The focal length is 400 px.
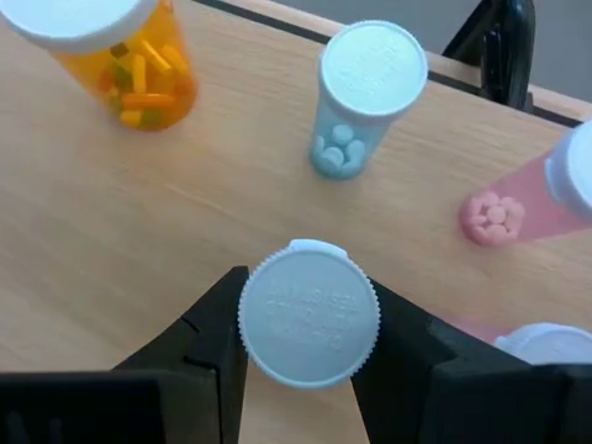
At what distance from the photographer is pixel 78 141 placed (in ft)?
0.515

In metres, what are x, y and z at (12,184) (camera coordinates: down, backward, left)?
(-0.015, -0.153, 0.115)

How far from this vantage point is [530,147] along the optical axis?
16.4 centimetres

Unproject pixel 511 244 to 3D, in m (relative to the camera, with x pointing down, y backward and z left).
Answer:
(0.008, -0.154, -0.078)

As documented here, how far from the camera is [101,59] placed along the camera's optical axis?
10.7 centimetres

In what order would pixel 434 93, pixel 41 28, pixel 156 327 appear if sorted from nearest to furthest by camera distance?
pixel 41 28 → pixel 156 327 → pixel 434 93

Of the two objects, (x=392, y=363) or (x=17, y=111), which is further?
(x=17, y=111)

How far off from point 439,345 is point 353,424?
0.091 meters

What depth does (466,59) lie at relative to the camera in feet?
0.694

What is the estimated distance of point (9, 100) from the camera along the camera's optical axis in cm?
15.9

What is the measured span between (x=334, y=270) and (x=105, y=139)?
12.5cm

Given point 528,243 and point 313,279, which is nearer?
point 313,279

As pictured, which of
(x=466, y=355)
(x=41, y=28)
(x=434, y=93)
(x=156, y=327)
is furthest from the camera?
(x=434, y=93)

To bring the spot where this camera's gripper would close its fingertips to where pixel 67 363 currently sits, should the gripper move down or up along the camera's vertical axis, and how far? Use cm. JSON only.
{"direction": "down", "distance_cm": 3.4}

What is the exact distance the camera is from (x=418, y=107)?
0.541ft

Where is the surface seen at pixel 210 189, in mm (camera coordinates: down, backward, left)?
(-13, -155, 34)

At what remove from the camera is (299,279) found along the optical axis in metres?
0.075

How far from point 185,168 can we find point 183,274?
0.137ft

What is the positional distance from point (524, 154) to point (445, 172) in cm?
3.2

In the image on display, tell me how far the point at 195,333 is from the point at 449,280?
111mm

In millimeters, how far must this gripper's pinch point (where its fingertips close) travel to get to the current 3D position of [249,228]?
50

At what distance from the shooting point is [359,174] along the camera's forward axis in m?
0.158

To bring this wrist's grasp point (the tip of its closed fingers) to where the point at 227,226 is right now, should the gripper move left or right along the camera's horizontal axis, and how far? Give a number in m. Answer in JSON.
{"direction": "left", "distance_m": 0.027}

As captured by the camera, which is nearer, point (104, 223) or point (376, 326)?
point (376, 326)

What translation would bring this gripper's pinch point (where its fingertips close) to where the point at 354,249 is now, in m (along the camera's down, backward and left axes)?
(-0.008, -0.043, -0.020)

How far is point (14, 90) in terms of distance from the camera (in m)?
0.160

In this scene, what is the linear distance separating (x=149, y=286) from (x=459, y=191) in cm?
12.3
